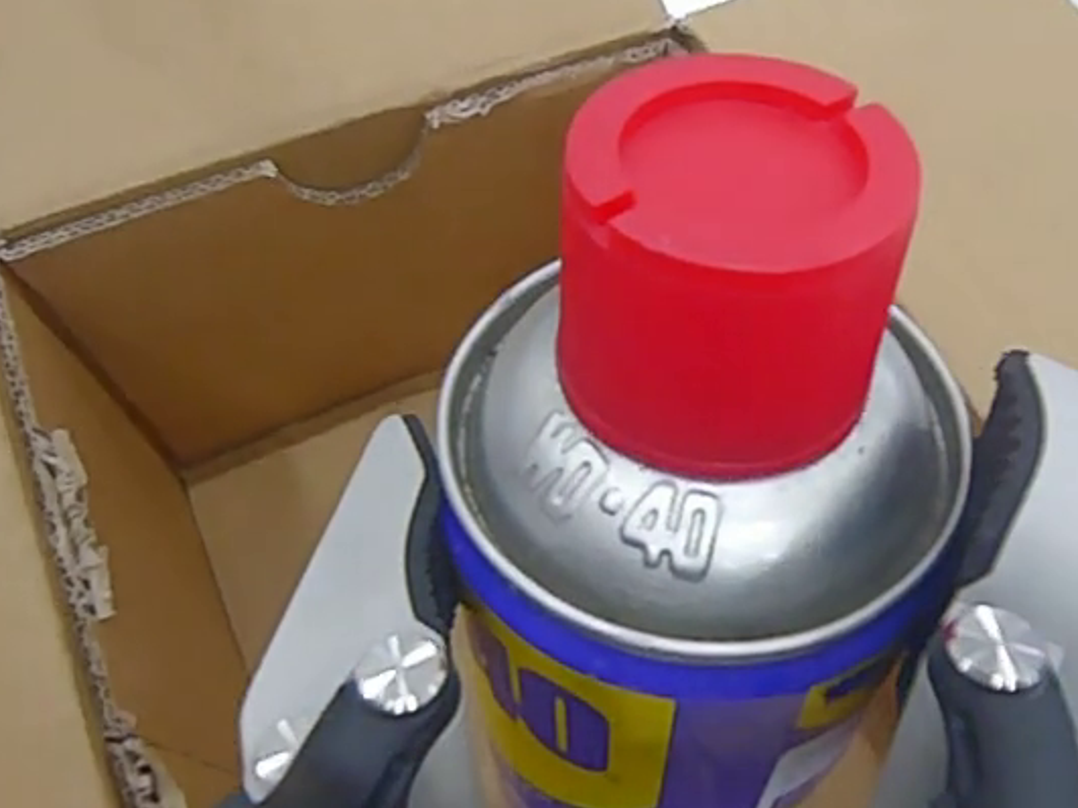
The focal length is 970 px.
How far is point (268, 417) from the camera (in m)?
0.407
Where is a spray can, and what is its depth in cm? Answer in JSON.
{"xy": [701, 447], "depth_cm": 9.2}
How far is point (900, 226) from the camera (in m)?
0.083
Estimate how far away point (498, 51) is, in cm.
31.4
